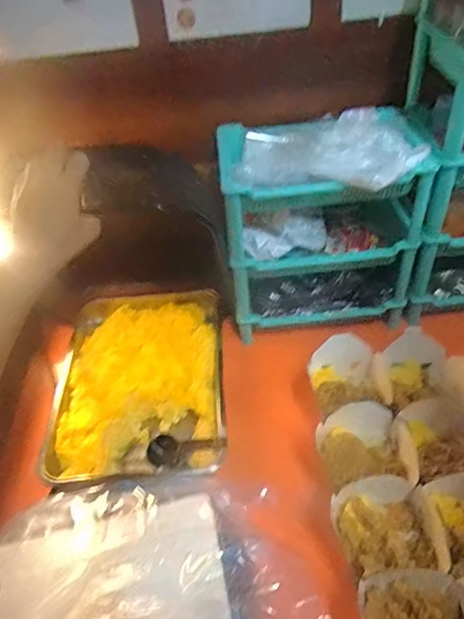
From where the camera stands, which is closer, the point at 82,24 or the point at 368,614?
the point at 368,614

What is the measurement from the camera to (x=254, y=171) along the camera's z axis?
675 millimetres

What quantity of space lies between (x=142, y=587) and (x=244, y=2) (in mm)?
765

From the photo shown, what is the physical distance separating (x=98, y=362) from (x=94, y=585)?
38.5cm

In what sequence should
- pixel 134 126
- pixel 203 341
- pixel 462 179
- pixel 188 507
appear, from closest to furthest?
pixel 188 507
pixel 462 179
pixel 203 341
pixel 134 126

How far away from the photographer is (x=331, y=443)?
66.5 cm

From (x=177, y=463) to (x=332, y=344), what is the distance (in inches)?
11.89

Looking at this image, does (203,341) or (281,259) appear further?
(203,341)

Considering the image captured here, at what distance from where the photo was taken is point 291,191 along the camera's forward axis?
689 millimetres

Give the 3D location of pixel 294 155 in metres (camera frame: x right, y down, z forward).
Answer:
(0.092, -0.227, 0.708)

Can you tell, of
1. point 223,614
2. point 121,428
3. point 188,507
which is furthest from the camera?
point 121,428

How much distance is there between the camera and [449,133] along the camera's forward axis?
0.644 m

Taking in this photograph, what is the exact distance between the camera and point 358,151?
68.7 cm

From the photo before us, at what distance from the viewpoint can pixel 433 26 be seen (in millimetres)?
678

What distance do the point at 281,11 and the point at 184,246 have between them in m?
0.510

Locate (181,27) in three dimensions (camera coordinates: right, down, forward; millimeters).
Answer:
(-74, -413, 704)

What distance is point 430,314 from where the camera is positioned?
90.9 cm

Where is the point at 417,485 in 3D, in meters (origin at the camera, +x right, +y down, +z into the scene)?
(0.235, 0.223, 0.609)

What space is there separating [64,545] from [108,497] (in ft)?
0.253

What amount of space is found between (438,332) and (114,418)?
60.7 centimetres

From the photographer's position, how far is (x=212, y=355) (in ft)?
2.777

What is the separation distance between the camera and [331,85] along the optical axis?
2.551 feet
